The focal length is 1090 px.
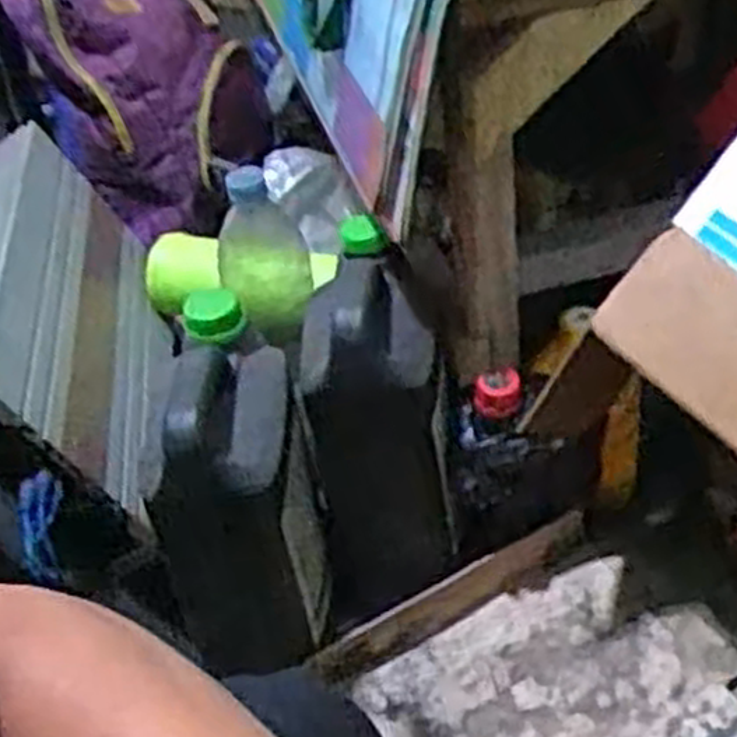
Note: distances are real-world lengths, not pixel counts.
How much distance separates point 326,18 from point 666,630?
611 mm

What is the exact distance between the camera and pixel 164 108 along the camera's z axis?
4.244 feet

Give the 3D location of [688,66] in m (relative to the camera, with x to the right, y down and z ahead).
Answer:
(0.341, -0.322, 1.138)

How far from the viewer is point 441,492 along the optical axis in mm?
966

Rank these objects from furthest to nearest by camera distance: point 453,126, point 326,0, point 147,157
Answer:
point 147,157 > point 326,0 > point 453,126

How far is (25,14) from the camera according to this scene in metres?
1.29

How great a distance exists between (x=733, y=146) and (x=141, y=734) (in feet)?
1.86

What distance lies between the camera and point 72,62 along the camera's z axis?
129.3 cm

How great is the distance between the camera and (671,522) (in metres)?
1.01

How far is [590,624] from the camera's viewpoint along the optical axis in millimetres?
974

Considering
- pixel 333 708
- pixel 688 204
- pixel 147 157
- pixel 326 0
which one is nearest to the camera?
pixel 333 708

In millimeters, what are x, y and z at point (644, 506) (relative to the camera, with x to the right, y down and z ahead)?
(259, 130, 1013)

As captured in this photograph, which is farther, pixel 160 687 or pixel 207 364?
pixel 207 364

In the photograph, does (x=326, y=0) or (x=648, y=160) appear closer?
(x=326, y=0)

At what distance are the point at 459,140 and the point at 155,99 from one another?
55.8 cm

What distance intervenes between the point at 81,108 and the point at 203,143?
0.15 metres

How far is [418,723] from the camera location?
94.7 cm

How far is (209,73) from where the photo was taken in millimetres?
1303

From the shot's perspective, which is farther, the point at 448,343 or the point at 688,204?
the point at 448,343

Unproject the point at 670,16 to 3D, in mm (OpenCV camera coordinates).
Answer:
(305, -356, 1079)

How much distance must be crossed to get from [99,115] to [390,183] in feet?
2.02

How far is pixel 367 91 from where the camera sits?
34.75 inches

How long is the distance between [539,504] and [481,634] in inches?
5.17
